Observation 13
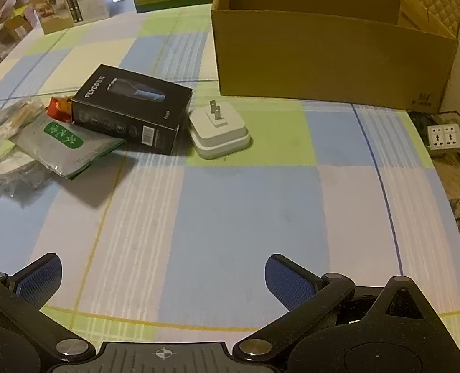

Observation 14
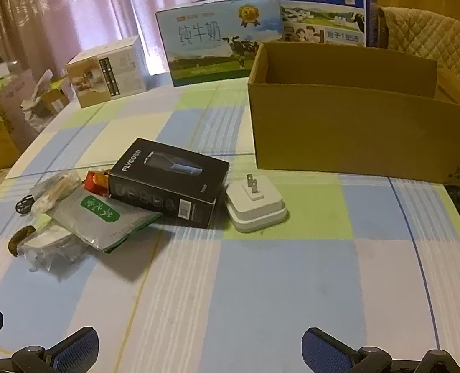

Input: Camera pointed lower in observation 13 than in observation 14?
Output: yes
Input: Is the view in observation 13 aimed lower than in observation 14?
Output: yes
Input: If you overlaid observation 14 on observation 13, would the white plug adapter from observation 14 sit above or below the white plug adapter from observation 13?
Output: below
